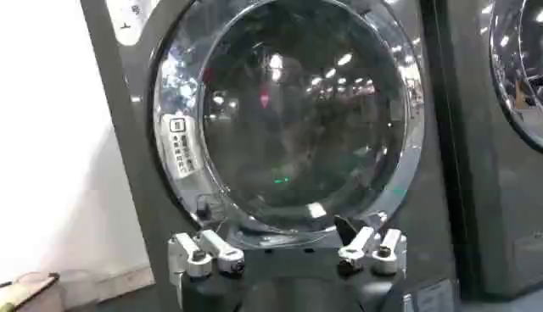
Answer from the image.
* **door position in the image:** (288, 110)
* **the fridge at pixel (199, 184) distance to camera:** can't see any fridge
